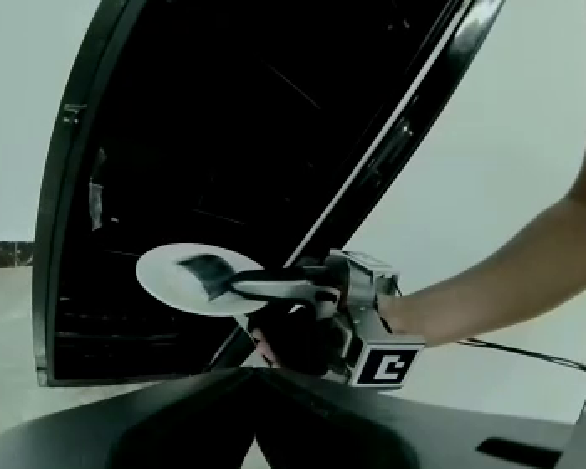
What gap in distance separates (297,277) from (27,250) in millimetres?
687

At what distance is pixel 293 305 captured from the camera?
0.245 metres

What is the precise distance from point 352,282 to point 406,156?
227mm

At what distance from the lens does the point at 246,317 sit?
0.244 meters

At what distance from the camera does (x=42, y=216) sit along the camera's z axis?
0.172m

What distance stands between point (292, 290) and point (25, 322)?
0.619m

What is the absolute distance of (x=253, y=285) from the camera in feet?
0.770

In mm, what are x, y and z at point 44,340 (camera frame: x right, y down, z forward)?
(-361, 157, 244)

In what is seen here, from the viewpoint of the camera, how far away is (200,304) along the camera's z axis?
0.215 m

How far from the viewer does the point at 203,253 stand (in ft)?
0.886

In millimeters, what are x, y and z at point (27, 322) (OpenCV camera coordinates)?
(-589, 196, 360)

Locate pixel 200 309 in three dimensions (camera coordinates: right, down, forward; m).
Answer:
(-0.082, 0.067, 0.209)

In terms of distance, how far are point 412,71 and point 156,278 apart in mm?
430

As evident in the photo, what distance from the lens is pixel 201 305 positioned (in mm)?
214

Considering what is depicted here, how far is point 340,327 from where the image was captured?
208mm

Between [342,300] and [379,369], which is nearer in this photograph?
[379,369]

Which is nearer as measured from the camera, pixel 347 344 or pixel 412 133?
pixel 347 344

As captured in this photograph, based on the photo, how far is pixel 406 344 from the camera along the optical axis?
183 millimetres

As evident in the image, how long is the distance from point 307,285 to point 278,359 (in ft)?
0.239

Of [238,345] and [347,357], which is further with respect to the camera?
[238,345]

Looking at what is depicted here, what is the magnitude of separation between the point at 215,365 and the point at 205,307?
15.75 inches

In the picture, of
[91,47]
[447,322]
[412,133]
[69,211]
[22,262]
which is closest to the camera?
[91,47]

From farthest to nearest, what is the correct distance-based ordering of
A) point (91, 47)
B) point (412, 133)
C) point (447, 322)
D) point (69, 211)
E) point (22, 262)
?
point (22, 262) > point (412, 133) > point (447, 322) > point (69, 211) > point (91, 47)
